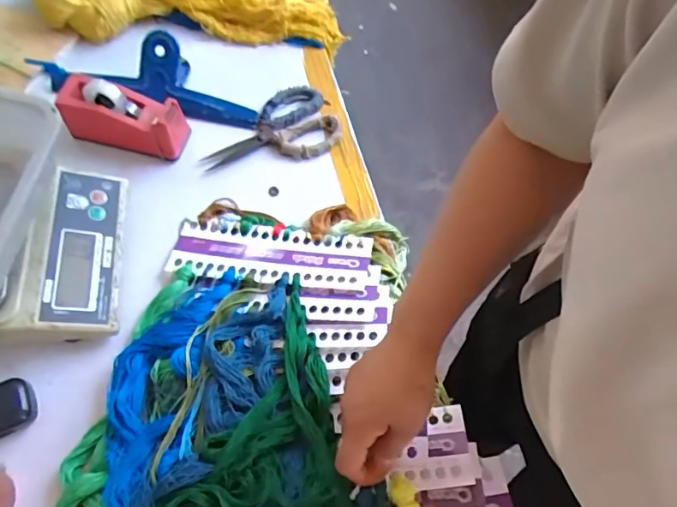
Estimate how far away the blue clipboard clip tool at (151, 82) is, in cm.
67.9
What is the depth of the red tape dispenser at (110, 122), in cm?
63.7
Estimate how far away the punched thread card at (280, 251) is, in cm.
58.5
